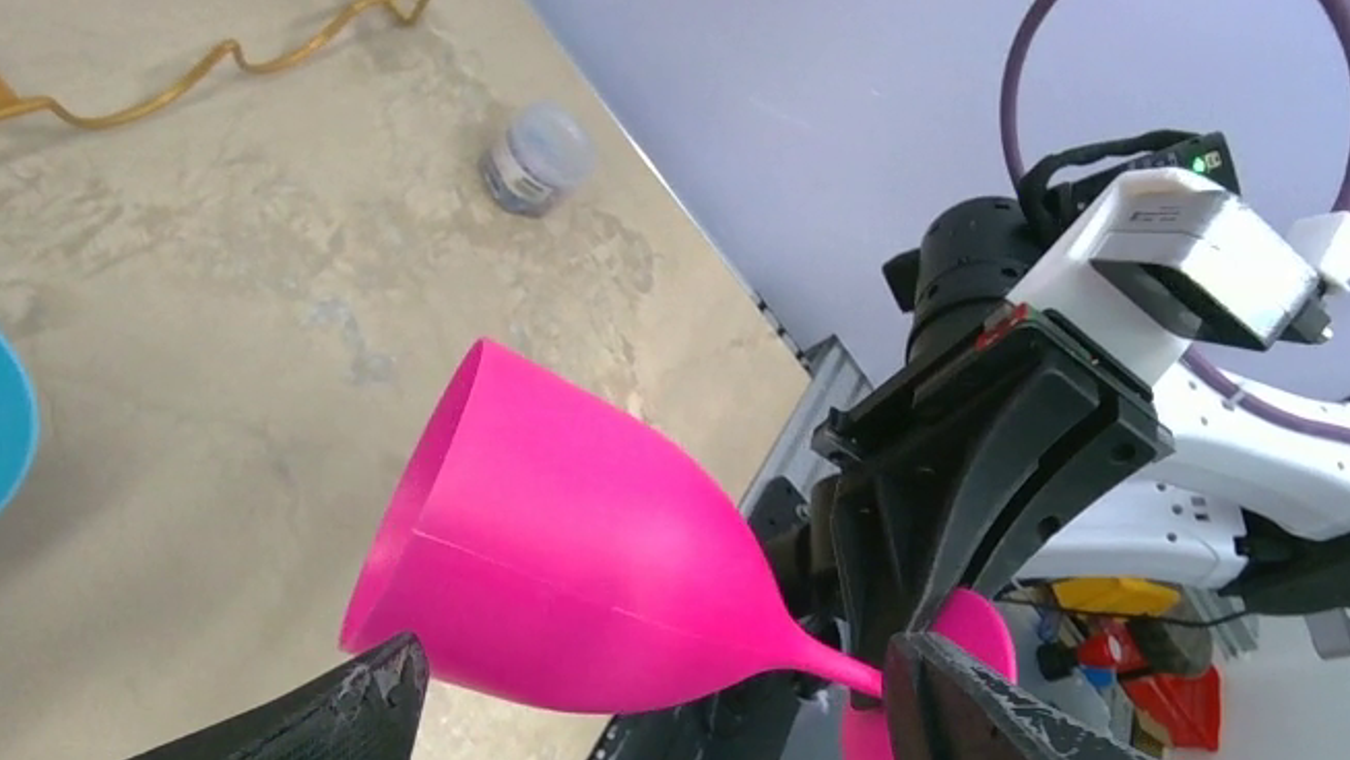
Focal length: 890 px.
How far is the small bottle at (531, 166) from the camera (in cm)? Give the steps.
True size ≈ 7.6 cm
Edges: (496, 201), (575, 123)
Size in the image = √((575 - 496)² + (201 - 123)²) = 111 px
Distance = focal length × true size / size in the image = 890 × 7.6 / 111 = 60.9 cm
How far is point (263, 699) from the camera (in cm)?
41.0
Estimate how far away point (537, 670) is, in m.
0.200
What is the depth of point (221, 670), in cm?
40.1
